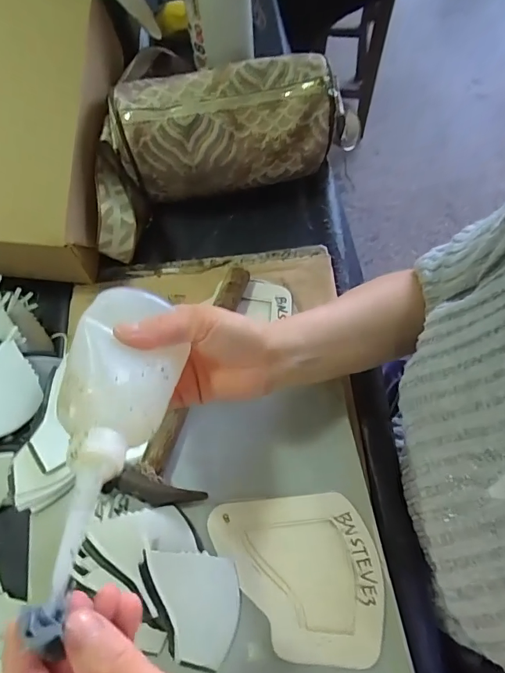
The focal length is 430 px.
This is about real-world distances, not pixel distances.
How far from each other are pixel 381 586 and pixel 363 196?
1340 mm

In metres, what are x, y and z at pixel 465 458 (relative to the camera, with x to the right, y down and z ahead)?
(0.131, 0.075, 0.260)

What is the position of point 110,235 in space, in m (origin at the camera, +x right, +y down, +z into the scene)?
(-0.142, -0.101, 0.429)

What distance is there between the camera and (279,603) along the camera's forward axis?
329mm

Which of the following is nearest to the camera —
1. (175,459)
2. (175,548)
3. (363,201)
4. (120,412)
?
(120,412)

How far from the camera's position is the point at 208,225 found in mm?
524

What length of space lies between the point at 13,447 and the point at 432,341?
14.71 inches

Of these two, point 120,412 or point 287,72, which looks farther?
point 287,72

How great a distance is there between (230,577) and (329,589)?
0.077 m

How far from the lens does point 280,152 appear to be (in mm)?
463

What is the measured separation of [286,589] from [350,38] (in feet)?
6.488

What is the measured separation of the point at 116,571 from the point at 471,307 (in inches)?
12.40

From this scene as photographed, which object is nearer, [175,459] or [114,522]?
[114,522]

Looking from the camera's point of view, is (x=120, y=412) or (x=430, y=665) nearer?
(x=120, y=412)

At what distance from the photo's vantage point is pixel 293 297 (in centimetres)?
45.8

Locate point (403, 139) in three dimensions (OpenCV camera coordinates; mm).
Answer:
(557, -725, 1574)

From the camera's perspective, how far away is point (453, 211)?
1.463 m

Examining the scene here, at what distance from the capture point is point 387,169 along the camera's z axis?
59.33 inches

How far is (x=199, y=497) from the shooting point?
354mm

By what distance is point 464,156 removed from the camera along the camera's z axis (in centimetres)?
160.4

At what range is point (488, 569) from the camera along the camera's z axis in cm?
23.1

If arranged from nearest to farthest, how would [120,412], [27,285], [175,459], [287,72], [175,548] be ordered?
[120,412] < [175,548] < [175,459] < [287,72] < [27,285]

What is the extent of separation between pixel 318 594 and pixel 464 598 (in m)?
0.127
